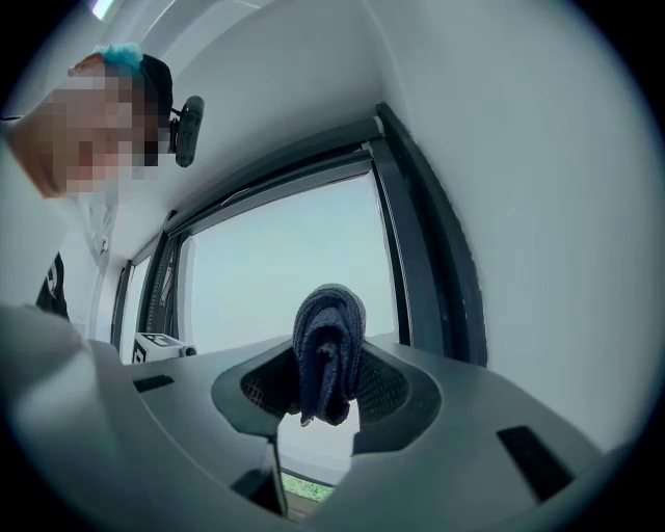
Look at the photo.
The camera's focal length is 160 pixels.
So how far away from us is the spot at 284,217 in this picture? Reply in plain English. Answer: About 16.0 inches.
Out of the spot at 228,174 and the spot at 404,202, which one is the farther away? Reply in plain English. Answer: That's the spot at 228,174.
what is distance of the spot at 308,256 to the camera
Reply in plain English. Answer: Roughly 14.4 inches.
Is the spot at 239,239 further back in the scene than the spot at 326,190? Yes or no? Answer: Yes.
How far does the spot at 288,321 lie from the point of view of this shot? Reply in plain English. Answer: About 13.8 inches.
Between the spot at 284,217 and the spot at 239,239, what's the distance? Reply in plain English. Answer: About 6.9 inches apart.
